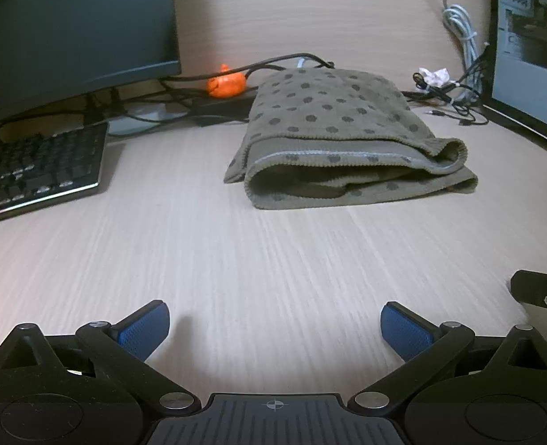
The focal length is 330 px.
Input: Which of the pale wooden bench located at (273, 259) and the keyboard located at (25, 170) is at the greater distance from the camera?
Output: keyboard
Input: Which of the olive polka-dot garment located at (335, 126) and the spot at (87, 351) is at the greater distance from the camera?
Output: olive polka-dot garment located at (335, 126)
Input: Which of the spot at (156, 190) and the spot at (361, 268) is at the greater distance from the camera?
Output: spot at (156, 190)
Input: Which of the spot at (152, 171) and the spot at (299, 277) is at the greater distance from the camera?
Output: spot at (152, 171)
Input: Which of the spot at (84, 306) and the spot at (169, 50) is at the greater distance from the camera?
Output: spot at (169, 50)
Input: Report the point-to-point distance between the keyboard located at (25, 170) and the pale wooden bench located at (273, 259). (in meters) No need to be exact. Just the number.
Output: 0.29
